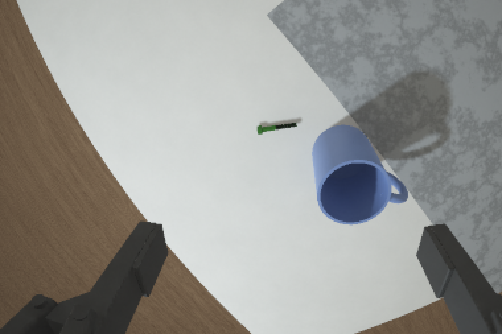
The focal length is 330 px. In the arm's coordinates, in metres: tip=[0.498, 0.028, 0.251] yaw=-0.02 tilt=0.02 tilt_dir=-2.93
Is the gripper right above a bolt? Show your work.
Bolt: pixel (274, 127)
Where the gripper would land: (294, 87)
Offset right in the image ≈ -0.021 m
Offset up in the image ≈ -0.044 m
Image right, in the arm's axes = (cos(yaw), sin(yaw)) = (cos(-0.02), sin(-0.02)) = (1.000, -0.020)
Image up, in the arm's axes = (-sin(yaw), cos(yaw)) = (0.020, 1.000)
Move = offset right · image right + offset up · image up = -0.021 · (1.000, -0.020) + (-0.044) · (0.020, 1.000) = (-0.022, -0.044) m
Target = tip + move = (0.498, 0.028) + (-0.022, -0.044) = (0.476, -0.016) m
Length of the move = √((-0.022)² + (-0.044)²) = 0.049 m
Lined up (within 0.02 m)? 0.049 ≥ 0.02, so no
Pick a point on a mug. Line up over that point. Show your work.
Mug: pixel (352, 182)
Where the gripper would land: (294, 87)
Offset right in the image ≈ 0.070 m
Offset up in the image ≈ -0.108 m
Image right, in the arm's axes = (cos(yaw), sin(yaw)) = (cos(-0.02), sin(-0.02)) = (1.000, -0.020)
Image up, in the arm's axes = (-sin(yaw), cos(yaw)) = (0.020, 1.000)
Move = offset right · image right + offset up · image up = 0.070 · (1.000, -0.020) + (-0.108) · (0.020, 1.000) = (0.068, -0.109) m
Target = tip + move = (0.498, 0.028) + (0.068, -0.109) = (0.566, -0.081) m
Length of the move = √(0.068² + (-0.109)²) = 0.128 m
Already lined up (within 0.02 m)? 0.128 ≥ 0.02, so no
